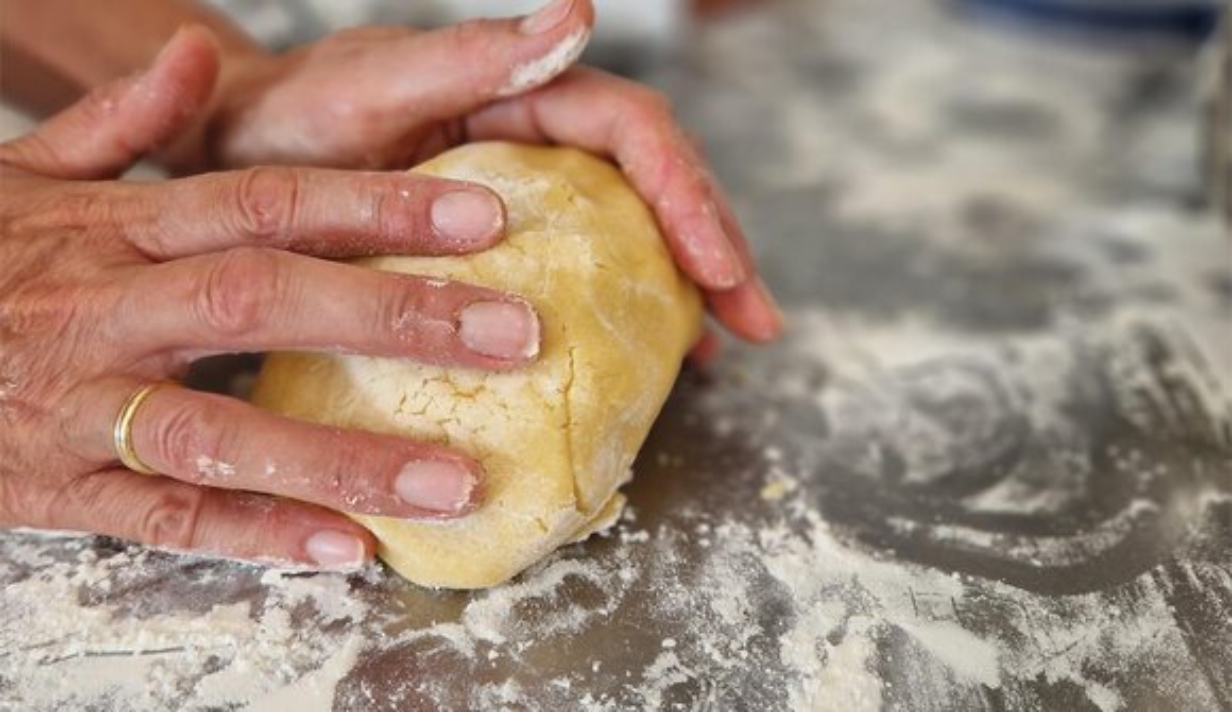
Given the spot at pixel (279,134) and the gold ring, the farther one from the lens is the spot at pixel (279,134).
The camera sees the pale yellow dough at (542,402) at a depth of 370mm.
The z-distance from the camera to the spot at pixel (867,519) is 413mm.
The distance of the gold ring at (126,430) from the pale yellow dough at (542,402) is about 91mm.
The scene depth at the spot at pixel (459,385) is 371mm.
In camera coordinates, the spot at pixel (746,598) has a depth of 384mm.
